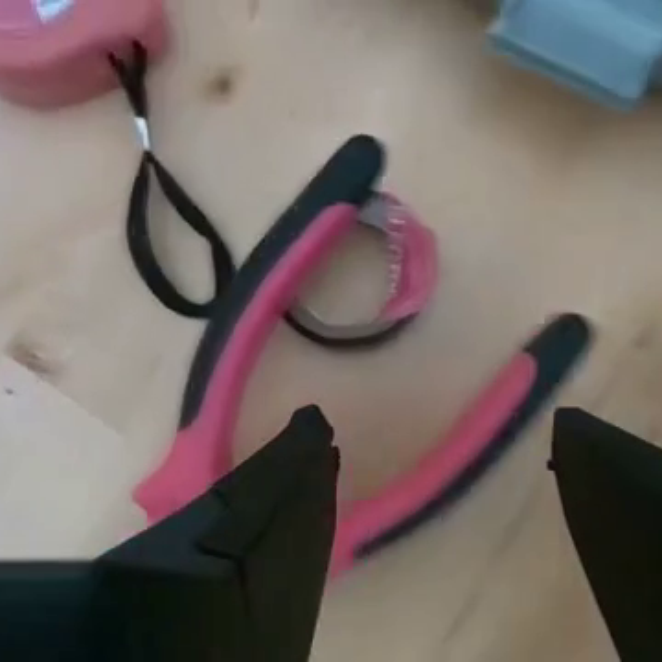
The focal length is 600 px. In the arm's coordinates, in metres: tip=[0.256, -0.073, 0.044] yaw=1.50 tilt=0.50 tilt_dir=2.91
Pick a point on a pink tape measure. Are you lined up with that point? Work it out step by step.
Pink tape measure: at (43, 28)
Where the gripper would land: (411, 434)
Offset right in the image ≈ -0.094 m
Offset up in the image ≈ 0.101 m
Image right, in the arm's axes = (cos(yaw), sin(yaw)) = (cos(1.50), sin(1.50)) = (0.071, 0.997)
Image up, in the arm's axes = (-sin(yaw), cos(yaw)) = (-0.997, 0.071)
Move = offset right · image right + offset up · image up = -0.094 · (0.071, 0.997) + 0.101 · (-0.997, 0.071) = (-0.107, -0.087) m
New position = tip + move = (0.256, -0.073) + (-0.107, -0.087) = (0.149, -0.160) m
Distance to move = √((-0.107)² + (-0.087)²) = 0.138 m
Lined up (within 0.02 m)? 0.138 ≥ 0.02, so no
